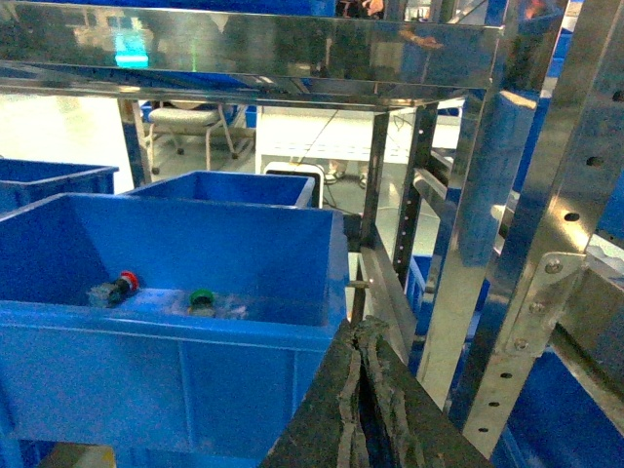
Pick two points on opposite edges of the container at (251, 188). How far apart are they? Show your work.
Real size ≈ 35.5 cm
Edge pixels: (156, 183), (312, 192)
Size in pixels = √((312 - 156)² + (192 - 183)²) = 156 px
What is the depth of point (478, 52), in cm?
24.3
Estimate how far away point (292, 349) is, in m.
0.316
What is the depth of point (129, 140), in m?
1.010
